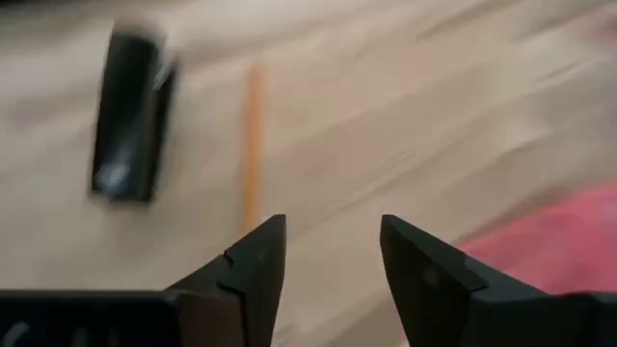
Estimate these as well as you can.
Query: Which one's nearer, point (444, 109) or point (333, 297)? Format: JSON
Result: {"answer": "point (333, 297)"}
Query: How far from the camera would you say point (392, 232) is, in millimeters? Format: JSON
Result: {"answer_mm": 93}
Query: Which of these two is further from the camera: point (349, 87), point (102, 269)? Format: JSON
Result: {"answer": "point (349, 87)"}
